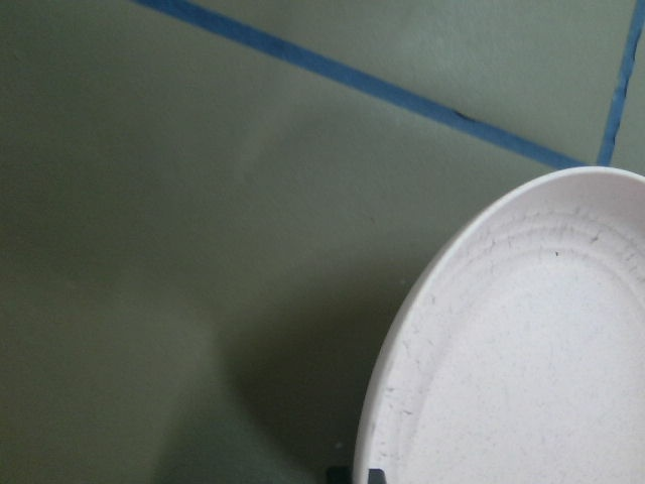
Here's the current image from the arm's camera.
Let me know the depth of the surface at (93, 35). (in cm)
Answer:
About 21 cm
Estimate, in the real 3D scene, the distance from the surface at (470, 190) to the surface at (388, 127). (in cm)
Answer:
About 6 cm
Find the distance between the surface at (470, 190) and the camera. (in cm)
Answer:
About 26 cm
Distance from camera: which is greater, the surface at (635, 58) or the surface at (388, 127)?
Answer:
The surface at (635, 58)
